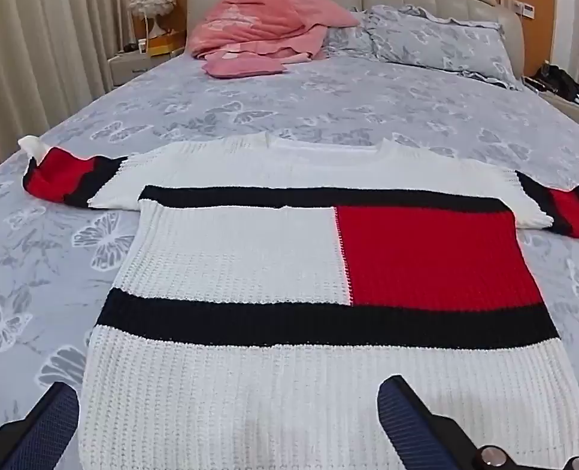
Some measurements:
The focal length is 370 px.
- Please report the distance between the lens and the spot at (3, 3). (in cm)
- 96.0 cm, roughly.
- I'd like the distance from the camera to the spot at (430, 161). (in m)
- Around 0.582 m.
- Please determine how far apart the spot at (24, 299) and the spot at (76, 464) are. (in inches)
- 8.0 in or so.
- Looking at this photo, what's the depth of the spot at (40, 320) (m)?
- The spot at (40, 320) sits about 0.288 m away.
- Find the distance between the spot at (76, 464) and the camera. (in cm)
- The spot at (76, 464) sits about 18.8 cm away.
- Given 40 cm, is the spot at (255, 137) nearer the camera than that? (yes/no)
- No
